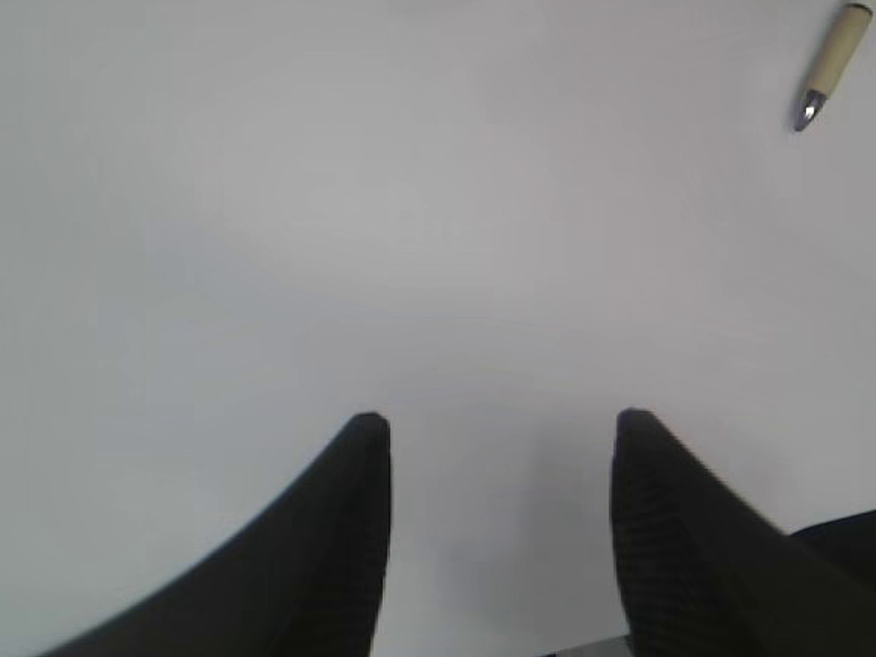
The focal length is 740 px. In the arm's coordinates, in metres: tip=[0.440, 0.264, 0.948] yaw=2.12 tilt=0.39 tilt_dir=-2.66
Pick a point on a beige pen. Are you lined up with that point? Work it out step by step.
Beige pen: pixel (847, 29)
Spot straight below the gripper: (480, 359)
Gap right in the picture ~ 0.146 m
Gap up in the picture ~ 0.132 m
Picture right, in the arm's axes = (cos(yaw), sin(yaw)) = (cos(2.12), sin(2.12)) = (-0.522, 0.853)
Picture up, in the arm's axes = (-sin(yaw), cos(yaw)) = (-0.853, -0.522)
Move = gap right * picture right + gap up * picture up = 0.146 * (-0.522, 0.853) + 0.132 * (-0.853, -0.522) = (-0.189, 0.056) m
Target = tip + move = (0.440, 0.264) + (-0.189, 0.056) = (0.251, 0.320) m
Length of the move = sqrt((-0.189)**2 + 0.056**2) = 0.197 m
Lined up (within 0.02 m)? 0.197 >= 0.02, so no
